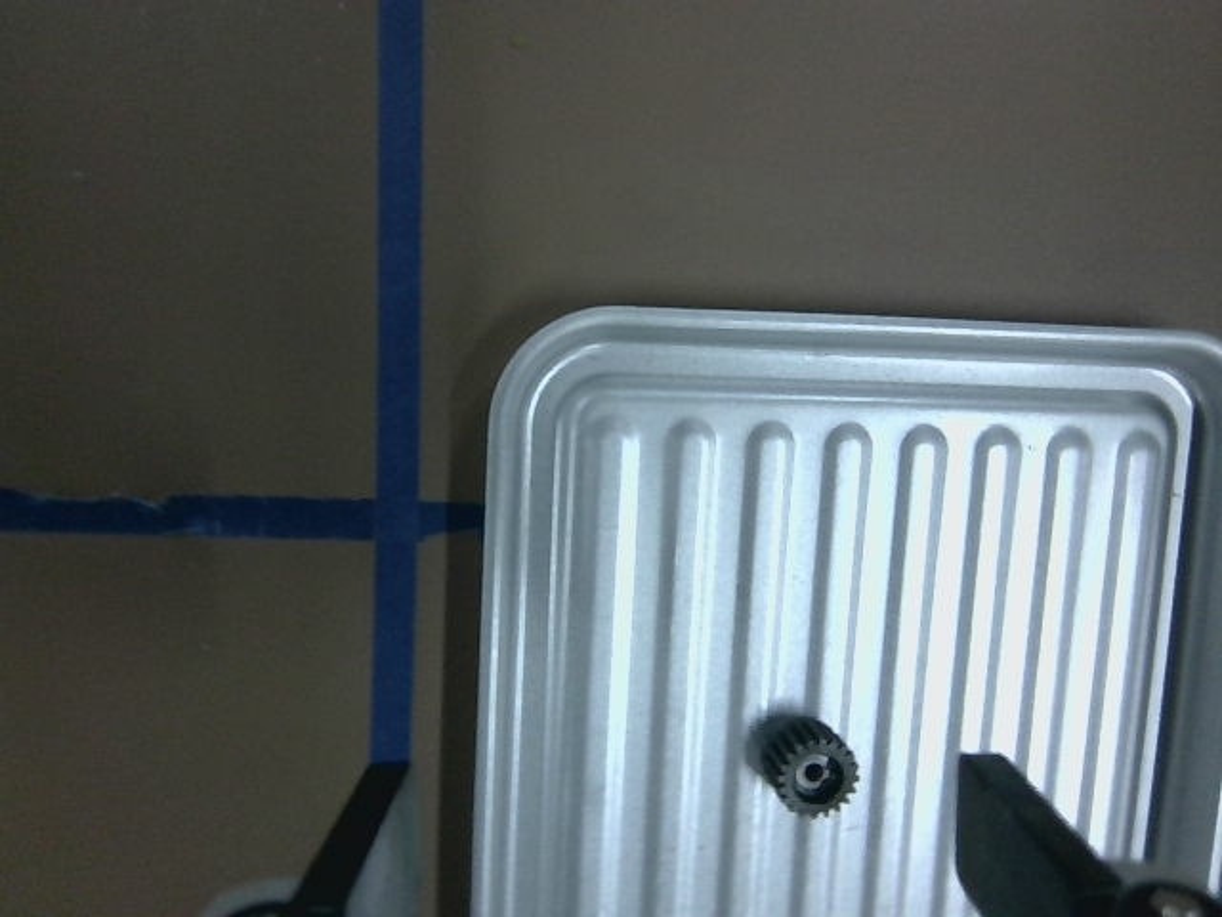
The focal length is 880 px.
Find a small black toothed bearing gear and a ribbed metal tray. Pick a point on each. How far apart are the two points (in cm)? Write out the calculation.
Small black toothed bearing gear: at (808, 763), depth ≈ 22.1 cm
Ribbed metal tray: at (898, 530), depth ≈ 22.7 cm
Difference in the image plane ≈ 6.3 cm
Depth difference = 22.7 - 22.1 = 0.6 cm
Total distance = √(difference in the image plane² + depth difference²) = √(6.3² + 0.6²) = 6.3 cm
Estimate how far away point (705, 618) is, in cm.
22.2
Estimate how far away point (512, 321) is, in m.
0.209
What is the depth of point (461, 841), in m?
0.221
